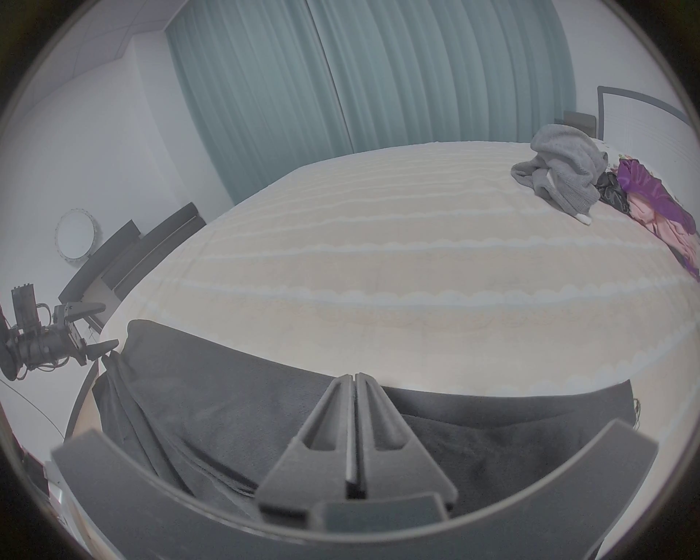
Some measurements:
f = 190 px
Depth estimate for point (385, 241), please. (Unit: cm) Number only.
21.8
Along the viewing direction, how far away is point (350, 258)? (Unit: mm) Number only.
212
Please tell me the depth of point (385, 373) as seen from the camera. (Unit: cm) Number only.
11.2
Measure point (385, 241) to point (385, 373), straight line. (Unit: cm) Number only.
15.0
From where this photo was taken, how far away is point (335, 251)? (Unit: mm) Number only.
231
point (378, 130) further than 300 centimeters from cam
no
